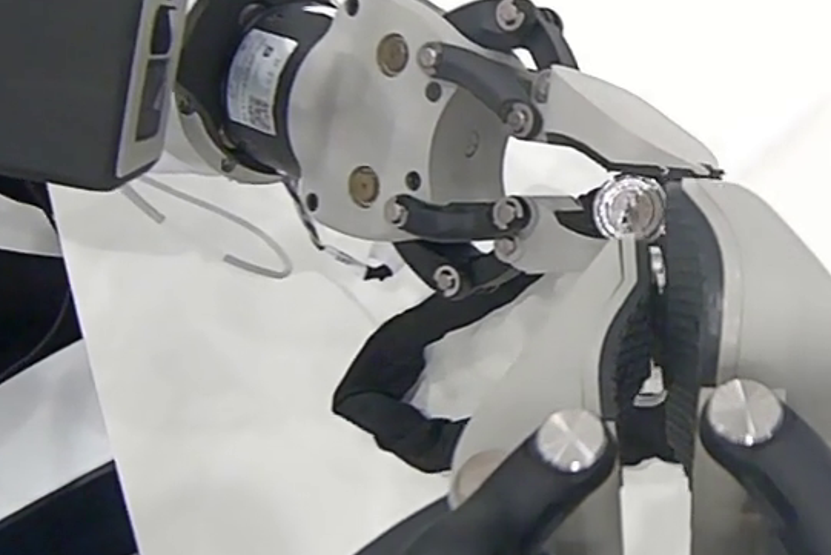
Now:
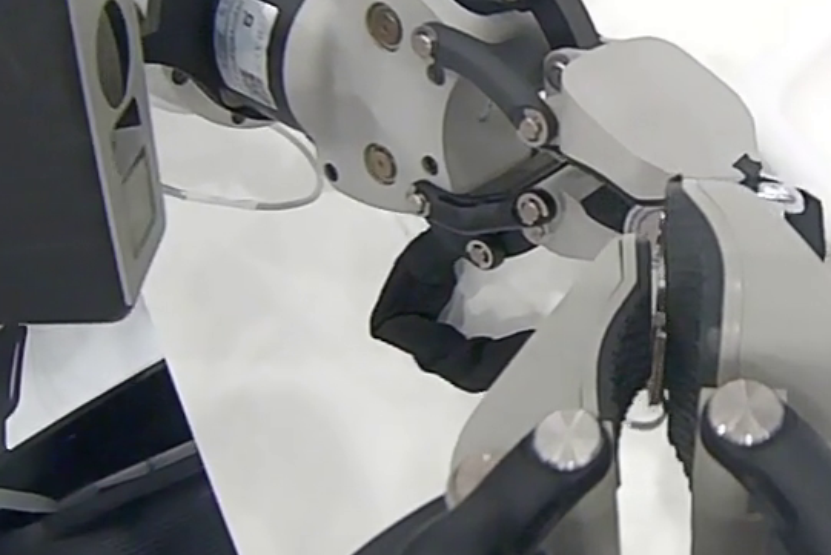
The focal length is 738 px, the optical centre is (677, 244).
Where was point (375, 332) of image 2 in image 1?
[337, 408]
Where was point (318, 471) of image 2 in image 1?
out of view
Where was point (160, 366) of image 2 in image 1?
[105, 469]
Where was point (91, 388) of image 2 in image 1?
[19, 497]
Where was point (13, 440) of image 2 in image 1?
out of view
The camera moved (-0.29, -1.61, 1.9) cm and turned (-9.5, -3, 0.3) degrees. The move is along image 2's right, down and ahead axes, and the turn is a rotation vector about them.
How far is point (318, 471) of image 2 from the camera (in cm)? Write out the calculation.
Same point in image 1: out of view, so can't triangulate
Estimated depth: about 35.8 cm
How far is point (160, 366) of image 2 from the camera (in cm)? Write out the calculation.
Same point in image 1: (105, 469)
Lens distortion: too large to triangulate
Estimated depth: about 64.1 cm
